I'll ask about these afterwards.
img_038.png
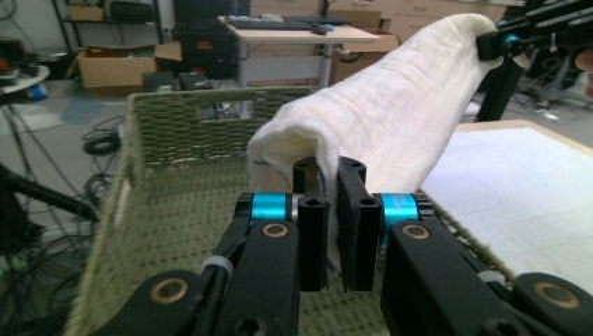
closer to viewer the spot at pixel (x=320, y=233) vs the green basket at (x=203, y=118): The spot at pixel (x=320, y=233).
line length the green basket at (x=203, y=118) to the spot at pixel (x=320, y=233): 42.9 cm.
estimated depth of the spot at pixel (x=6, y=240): 90.9 cm.
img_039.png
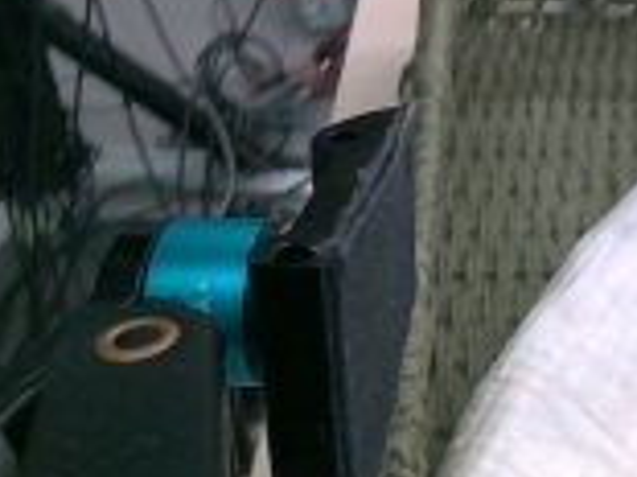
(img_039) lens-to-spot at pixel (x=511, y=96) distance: 40.8 cm.
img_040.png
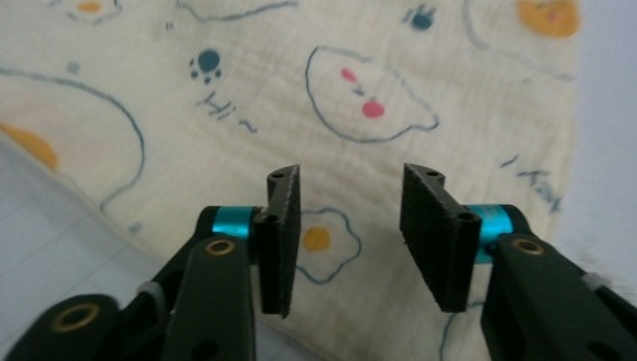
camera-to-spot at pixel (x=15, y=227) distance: 11.0 cm.
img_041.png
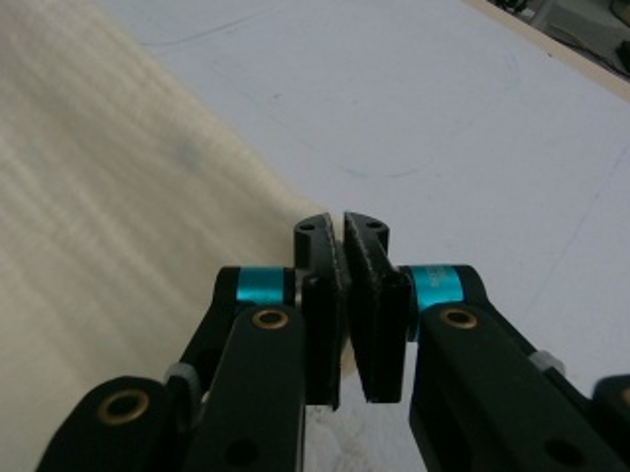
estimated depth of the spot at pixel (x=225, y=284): 7.8 cm.
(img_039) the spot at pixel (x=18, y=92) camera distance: 115.9 cm.
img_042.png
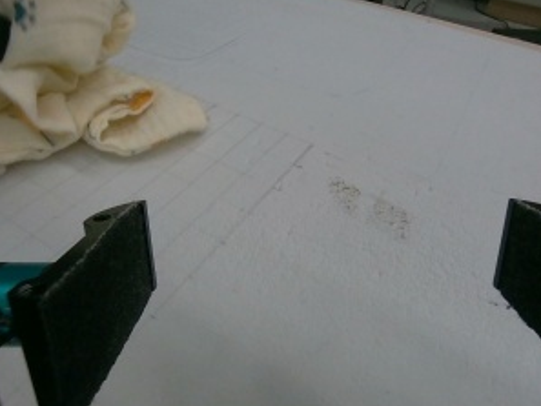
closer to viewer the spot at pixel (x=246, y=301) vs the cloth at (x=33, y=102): The spot at pixel (x=246, y=301).
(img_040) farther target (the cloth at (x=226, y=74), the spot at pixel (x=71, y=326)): The cloth at (x=226, y=74).
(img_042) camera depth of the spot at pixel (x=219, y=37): 36.0 cm.
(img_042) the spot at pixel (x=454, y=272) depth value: 18.6 cm.
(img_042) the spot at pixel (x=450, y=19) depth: 217.7 cm.
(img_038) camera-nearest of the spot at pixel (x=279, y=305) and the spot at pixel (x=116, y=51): The spot at pixel (x=279, y=305).
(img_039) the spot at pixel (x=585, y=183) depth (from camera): 35.9 cm.
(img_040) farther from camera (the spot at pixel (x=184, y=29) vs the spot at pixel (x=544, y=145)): The spot at pixel (x=184, y=29).
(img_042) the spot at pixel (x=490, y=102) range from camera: 29.7 cm.
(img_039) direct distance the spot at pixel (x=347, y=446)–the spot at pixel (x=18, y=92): 115.2 cm.
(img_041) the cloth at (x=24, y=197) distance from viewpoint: 14.8 cm.
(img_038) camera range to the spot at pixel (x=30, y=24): 239.5 cm.
